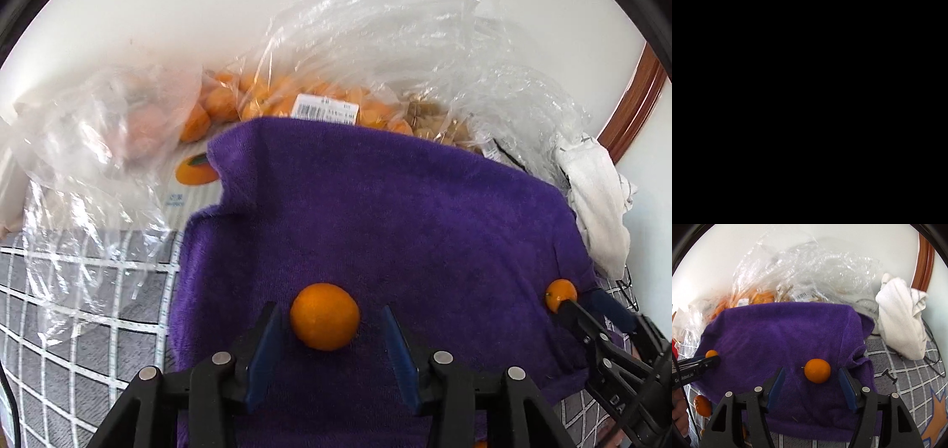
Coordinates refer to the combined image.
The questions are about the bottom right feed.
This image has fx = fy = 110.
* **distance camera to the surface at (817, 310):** 19.6 cm
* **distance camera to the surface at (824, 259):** 19.7 cm
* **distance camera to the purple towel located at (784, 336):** 18.7 cm
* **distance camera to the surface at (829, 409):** 10.9 cm
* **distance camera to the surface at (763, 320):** 21.3 cm
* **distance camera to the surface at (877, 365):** 14.6 cm
